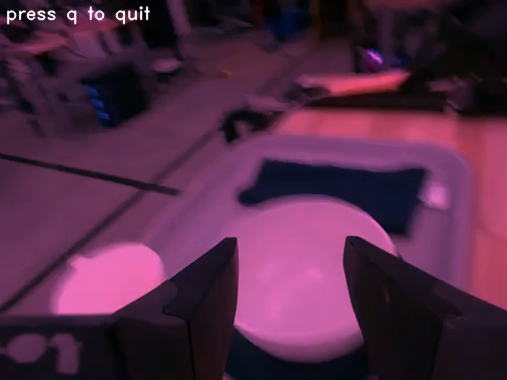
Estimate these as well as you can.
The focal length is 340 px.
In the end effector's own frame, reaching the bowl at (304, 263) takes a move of 3.1 cm to the right, 12.7 cm down and 20.2 cm forward.
